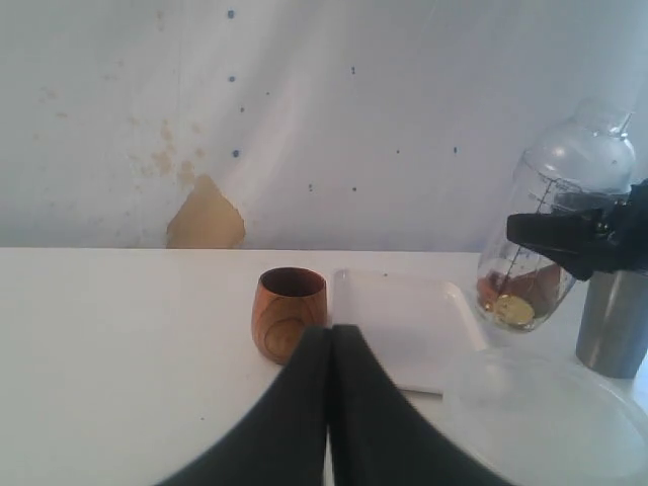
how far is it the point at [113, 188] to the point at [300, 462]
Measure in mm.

588

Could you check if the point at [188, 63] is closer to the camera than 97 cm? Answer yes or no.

Yes.

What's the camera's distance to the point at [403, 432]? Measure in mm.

73

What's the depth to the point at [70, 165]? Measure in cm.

57.6

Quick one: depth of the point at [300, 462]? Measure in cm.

6.4

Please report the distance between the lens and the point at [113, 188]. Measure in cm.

59.4

